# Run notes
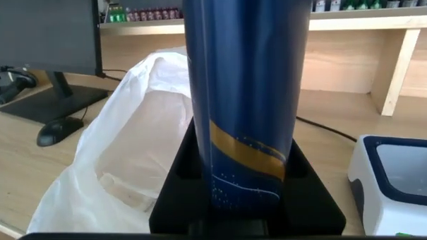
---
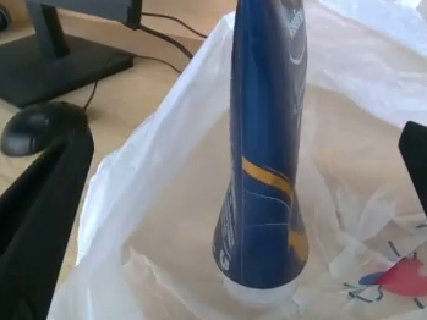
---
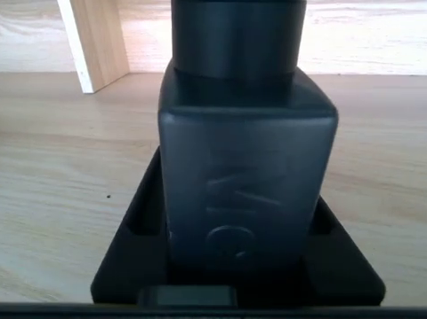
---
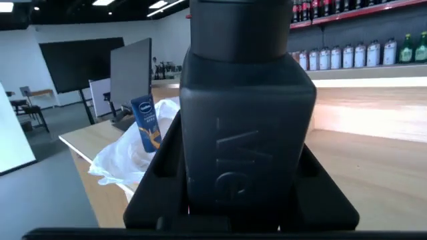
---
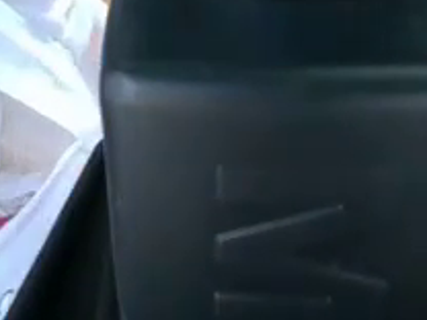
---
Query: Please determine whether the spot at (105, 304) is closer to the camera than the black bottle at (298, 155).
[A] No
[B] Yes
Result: A
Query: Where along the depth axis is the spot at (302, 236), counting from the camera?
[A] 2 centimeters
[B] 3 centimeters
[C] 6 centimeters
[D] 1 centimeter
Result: C
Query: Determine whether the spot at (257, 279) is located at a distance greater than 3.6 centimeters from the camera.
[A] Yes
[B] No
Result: A
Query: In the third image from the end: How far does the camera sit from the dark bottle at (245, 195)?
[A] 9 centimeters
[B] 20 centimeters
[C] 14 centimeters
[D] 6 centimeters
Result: D
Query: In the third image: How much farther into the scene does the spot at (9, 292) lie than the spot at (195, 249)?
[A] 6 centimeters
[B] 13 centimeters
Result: A
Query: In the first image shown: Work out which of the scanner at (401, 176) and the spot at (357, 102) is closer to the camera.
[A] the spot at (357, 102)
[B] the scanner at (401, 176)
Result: B
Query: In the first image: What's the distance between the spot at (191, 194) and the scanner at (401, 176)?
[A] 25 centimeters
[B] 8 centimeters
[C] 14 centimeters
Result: A
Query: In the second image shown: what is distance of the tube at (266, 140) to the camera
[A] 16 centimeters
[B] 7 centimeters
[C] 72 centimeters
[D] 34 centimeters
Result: A
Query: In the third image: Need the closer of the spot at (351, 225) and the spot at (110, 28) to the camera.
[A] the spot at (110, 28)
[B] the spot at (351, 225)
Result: B
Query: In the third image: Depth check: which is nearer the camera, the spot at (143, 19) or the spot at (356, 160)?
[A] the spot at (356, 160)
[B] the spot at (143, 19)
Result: A
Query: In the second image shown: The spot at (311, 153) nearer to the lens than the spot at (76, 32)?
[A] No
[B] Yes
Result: B
